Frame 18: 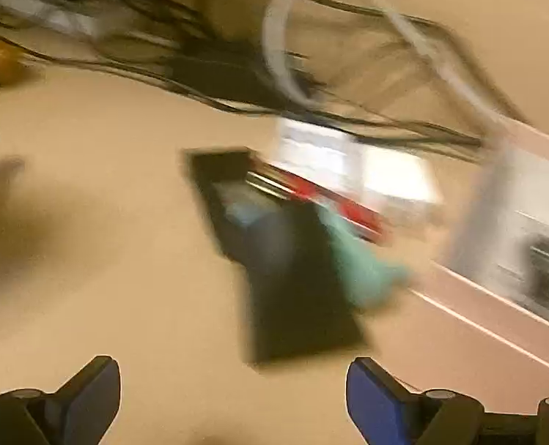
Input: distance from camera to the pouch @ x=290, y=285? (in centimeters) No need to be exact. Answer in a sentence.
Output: Along the camera's viewing axis, the pouch @ x=290, y=285 is 24 cm out.
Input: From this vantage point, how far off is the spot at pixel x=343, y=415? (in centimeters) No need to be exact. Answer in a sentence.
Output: Judging by eye, the spot at pixel x=343, y=415 is 23 cm from the camera.
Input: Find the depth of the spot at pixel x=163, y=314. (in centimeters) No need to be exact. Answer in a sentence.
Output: The spot at pixel x=163, y=314 appears at a camera distance of 25 cm.
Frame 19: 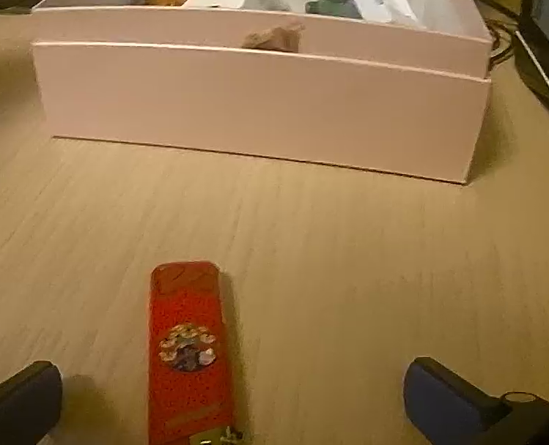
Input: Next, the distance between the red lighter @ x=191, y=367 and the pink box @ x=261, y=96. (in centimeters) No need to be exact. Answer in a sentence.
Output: distance from the red lighter @ x=191, y=367 to the pink box @ x=261, y=96 is roughly 12 cm
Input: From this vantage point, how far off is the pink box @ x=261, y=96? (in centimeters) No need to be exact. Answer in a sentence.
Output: In camera coordinates, the pink box @ x=261, y=96 has a depth of 22 cm.
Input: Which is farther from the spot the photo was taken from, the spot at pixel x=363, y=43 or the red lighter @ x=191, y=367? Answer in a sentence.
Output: Of the pair the spot at pixel x=363, y=43 and the red lighter @ x=191, y=367, the one farther out is the spot at pixel x=363, y=43.
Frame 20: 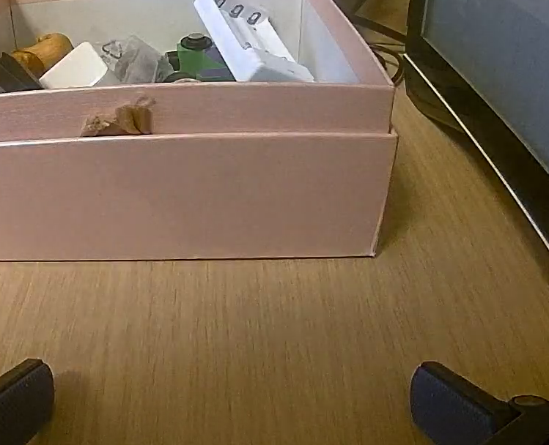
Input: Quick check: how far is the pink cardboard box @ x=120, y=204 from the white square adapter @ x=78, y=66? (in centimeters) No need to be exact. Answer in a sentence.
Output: Taking depth into account, the pink cardboard box @ x=120, y=204 and the white square adapter @ x=78, y=66 are 10 cm apart.
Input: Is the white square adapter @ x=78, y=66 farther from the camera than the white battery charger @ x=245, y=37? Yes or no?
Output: No.
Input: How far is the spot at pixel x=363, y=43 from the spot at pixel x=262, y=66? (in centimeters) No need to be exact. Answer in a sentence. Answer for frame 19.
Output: Measured in 3D, the distance from the spot at pixel x=363, y=43 to the spot at pixel x=262, y=66 is 4 cm.
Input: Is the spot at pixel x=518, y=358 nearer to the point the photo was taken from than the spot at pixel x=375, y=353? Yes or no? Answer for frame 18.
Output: Yes.
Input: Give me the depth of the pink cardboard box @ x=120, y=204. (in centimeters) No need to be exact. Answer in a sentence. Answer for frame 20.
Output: The pink cardboard box @ x=120, y=204 sits 18 cm from the camera.
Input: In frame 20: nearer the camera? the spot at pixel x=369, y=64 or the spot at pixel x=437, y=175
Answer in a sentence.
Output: Of the two, the spot at pixel x=369, y=64 and the spot at pixel x=437, y=175, the one nearest the camera is the spot at pixel x=369, y=64.
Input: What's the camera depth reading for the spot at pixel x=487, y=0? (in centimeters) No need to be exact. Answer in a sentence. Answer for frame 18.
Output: The estimated depth of the spot at pixel x=487, y=0 from the camera is 36 cm.
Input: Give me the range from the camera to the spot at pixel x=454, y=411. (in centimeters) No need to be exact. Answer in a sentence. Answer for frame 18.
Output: The estimated depth of the spot at pixel x=454, y=411 from the camera is 9 cm.
